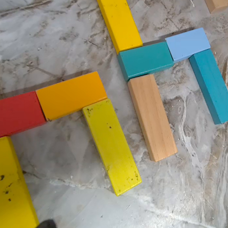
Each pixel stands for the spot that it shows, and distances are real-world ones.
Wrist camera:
Between the spot at <193, 123> and the spot at <91, 112>, the distance is 12.4cm.
The straight-line distance between the spot at <38, 13> and the spot at <35, 175> is 15.5cm.
The distance from the spot at <74, 1> to the spot at <49, 152> is 15.7cm.
The spot at <74, 1> has a depth from the camera of 26.2cm.
In camera coordinates, the spot at <35, 175> has a depth of 23.1cm.
In this image, the depth of the spot at <49, 152> is roughly 23.5cm.
